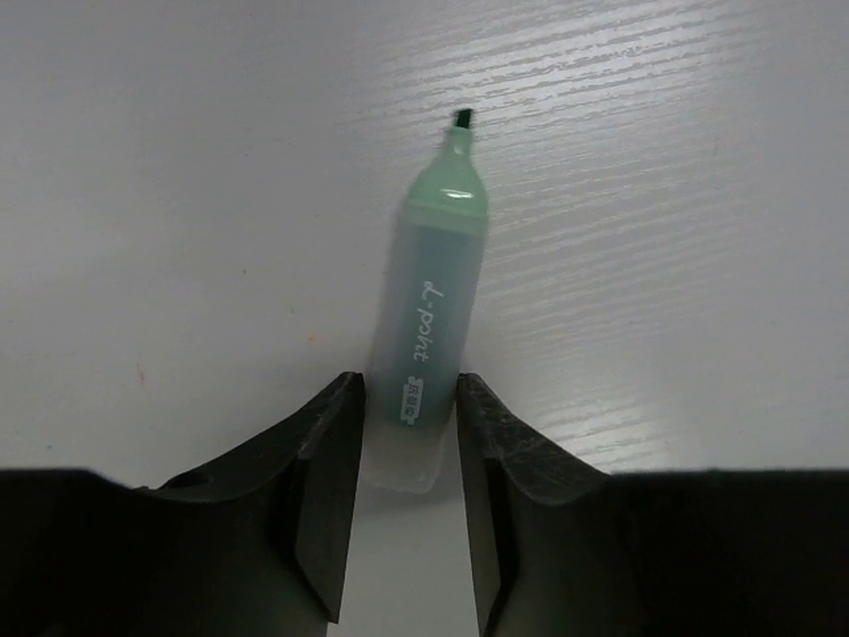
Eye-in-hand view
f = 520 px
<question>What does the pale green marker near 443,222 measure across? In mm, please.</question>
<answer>The width of the pale green marker near 443,222 is 24 mm.</answer>
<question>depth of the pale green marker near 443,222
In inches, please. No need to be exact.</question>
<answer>The distance between the lens and the pale green marker near 443,222 is 5 in.</answer>
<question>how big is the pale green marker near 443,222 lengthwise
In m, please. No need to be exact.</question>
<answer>Physically, the pale green marker near 443,222 is about 0.11 m in length.</answer>
